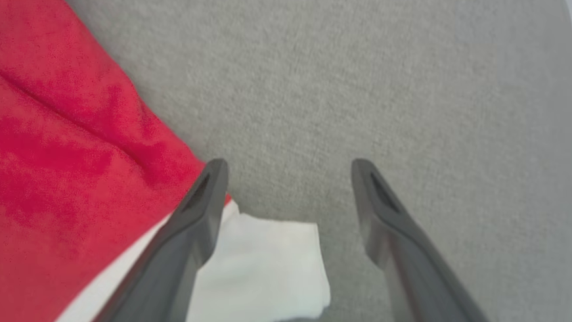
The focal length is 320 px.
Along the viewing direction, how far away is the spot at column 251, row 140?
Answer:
About 161 mm
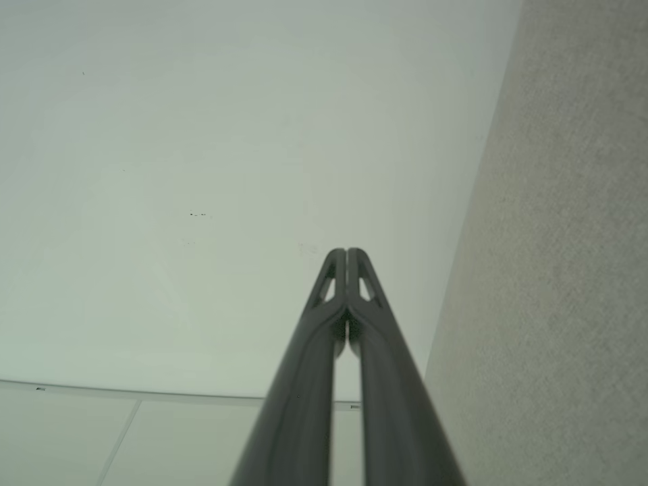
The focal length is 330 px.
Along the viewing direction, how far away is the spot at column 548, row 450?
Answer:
About 197 mm
